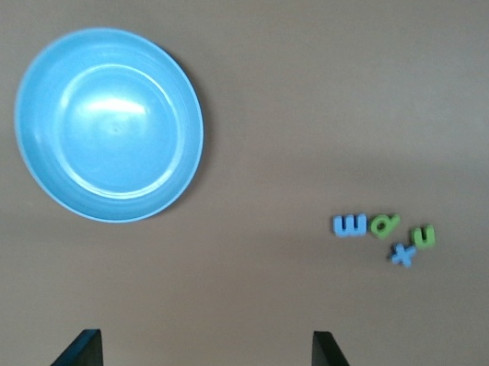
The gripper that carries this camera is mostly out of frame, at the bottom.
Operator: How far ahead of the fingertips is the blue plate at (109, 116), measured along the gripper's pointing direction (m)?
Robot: roughly 0.240 m
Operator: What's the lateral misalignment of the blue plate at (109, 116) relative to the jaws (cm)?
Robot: 12.2 cm left
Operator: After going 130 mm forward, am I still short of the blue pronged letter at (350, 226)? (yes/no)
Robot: yes
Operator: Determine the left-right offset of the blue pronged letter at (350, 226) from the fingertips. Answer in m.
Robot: 0.151 m right
